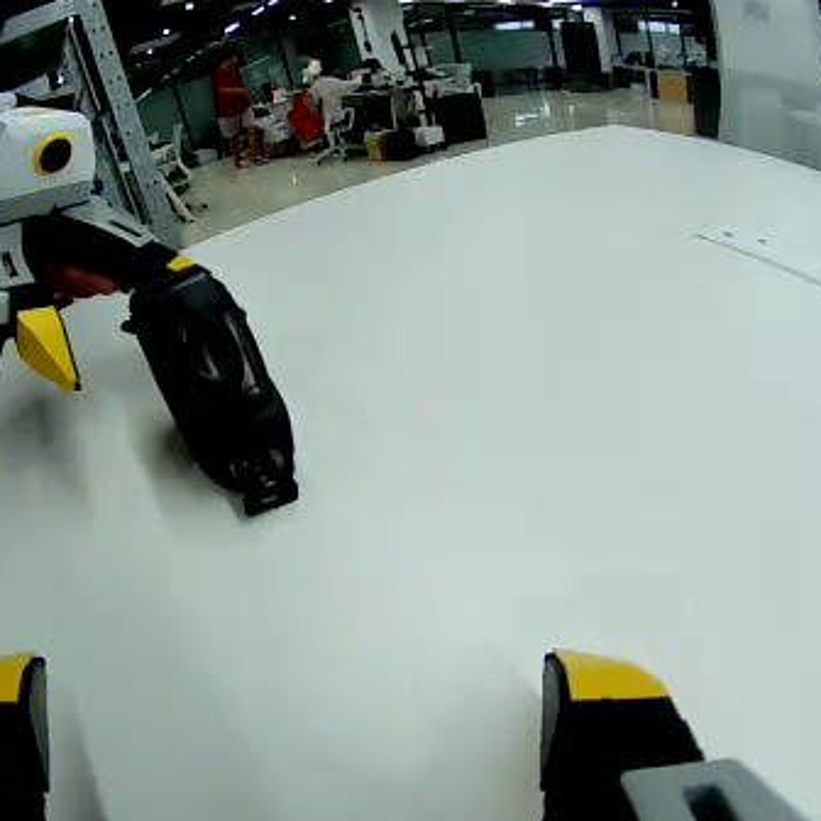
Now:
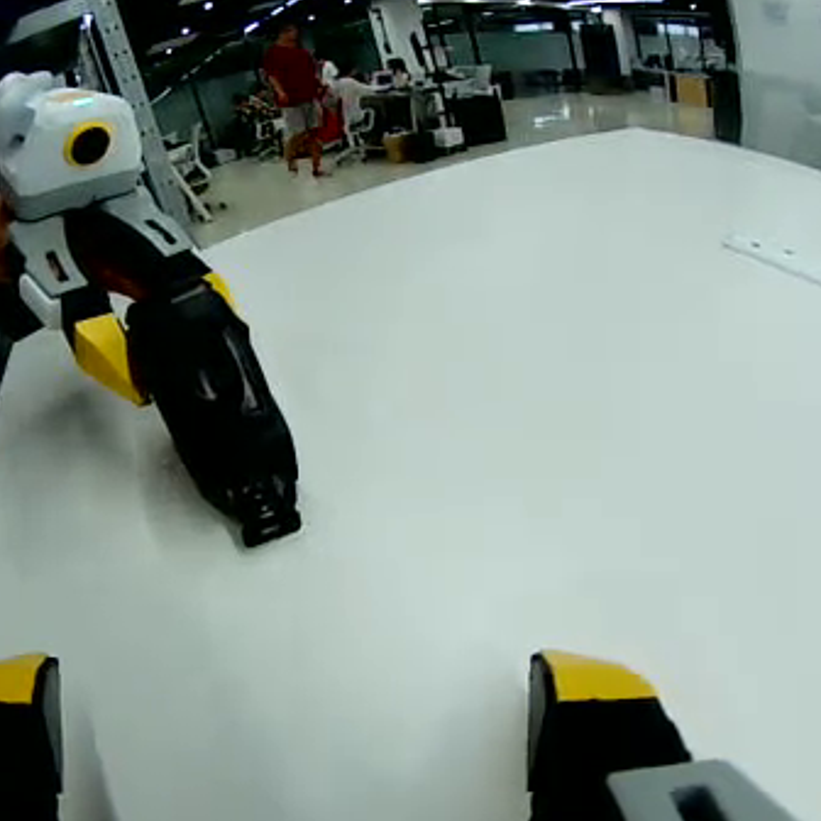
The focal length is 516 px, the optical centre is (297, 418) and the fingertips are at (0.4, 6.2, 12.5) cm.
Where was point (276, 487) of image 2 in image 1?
[276, 460]
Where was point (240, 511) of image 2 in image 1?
[241, 482]
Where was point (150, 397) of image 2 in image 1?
[152, 379]
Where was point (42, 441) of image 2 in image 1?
[42, 428]
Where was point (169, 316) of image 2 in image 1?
[172, 301]
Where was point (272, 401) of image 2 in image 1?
[269, 380]
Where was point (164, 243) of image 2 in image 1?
[135, 238]
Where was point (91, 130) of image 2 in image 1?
[57, 141]
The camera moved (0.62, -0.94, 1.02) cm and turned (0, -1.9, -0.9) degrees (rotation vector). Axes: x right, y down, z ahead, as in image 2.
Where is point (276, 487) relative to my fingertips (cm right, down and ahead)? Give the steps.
Match in image 1: (276, 460)
Lens distortion: small
Corrected for the turn = (276, 460) rotated by (0, 1.9, 0.9) degrees = (292, 460)
Shift in y = 460 − 487 = -27 px
Pixels from centre = 460 − 418 = 42 px
Depth = (focal length × move down − pixels from centre × move ahead) ÷ shift = (516 × (-0.94) − 42 × 1.02) ÷ (-27) = (-485.04 − 42.84) ÷ (-27) = -527.88 ÷ (-27) = 19.6 cm
Right of the camera = (x − centre x) × depth ÷ focal length = (276 − 297) × 19.6 ÷ 516 = -0.8 cm
Down from the camera = (y − centre y) × depth ÷ focal length = (487 − 418) × 19.6 ÷ 516 = 2.6 cm
Offset = (right, down, depth) − fingertips = (-0.8, 2.6, 19.6) − (0.4, 6.2, 12.5) = (-1.2, -3.6, 7.1) cm
Would closing now pinch that exact spot? no
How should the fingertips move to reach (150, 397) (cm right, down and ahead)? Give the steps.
Match in image 1: (152, 379)
Lens distortion: small
Corrected for the turn = (152, 379) rotated by (0, 1.9, 0.9) degrees = (171, 377)
Shift in x = 171 − 150 = 21 px
Pixels from centre = 171 − 297 = -126 px
Depth = (focal length × move right − pixels from centre × move ahead) ÷ shift = (516 × 0.62 − (-126) × 1.02) ÷ 21 = (319.92 − (-128.52)) ÷ 21 = 448.44 ÷ 21 = 21.4 cm
Right of the camera ≈ -6.3 cm
Down from the camera ≈ -0.9 cm
Offset = (right, down, depth) − fingertips = (-6.3, -0.9, 21.4) − (0.4, 6.2, 12.5) = (-6.7, -7.1, 8.9) cm
Would closing now pinch that exact spot? no
